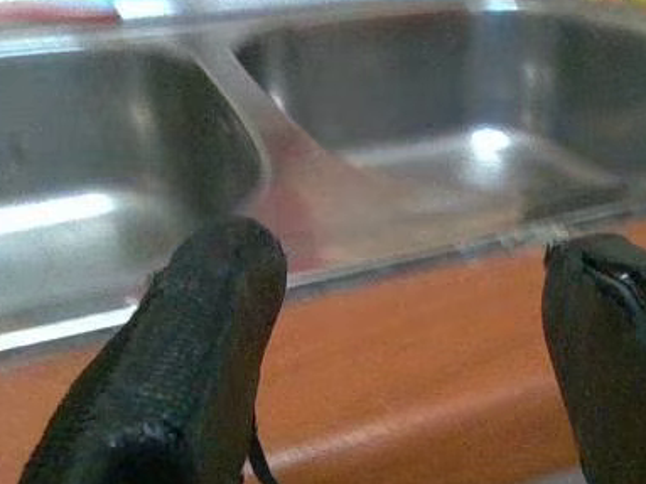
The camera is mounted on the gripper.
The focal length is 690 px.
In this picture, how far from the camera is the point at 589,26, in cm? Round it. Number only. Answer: 59
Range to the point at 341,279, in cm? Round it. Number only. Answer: 23
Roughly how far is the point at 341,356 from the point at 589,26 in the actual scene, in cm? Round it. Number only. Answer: 52
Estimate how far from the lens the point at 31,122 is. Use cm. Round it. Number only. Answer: 54
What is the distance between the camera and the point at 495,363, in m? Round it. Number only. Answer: 0.19
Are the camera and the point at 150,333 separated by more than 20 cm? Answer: No
